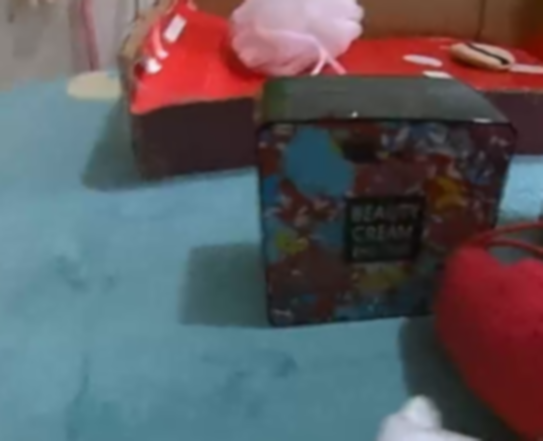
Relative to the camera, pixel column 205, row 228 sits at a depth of 20.7 centimeters.
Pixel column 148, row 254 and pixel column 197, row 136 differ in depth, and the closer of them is pixel column 148, row 254.
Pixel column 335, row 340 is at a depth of 15.0 centimeters.
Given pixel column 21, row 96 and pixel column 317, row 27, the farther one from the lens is pixel column 21, row 96.
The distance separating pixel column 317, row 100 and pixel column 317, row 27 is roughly 23.2 centimeters.
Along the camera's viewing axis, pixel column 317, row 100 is 13.4 centimeters out.
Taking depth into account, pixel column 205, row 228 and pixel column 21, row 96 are 33.0 centimeters apart.
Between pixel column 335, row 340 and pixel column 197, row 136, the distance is 12.3 centimeters.
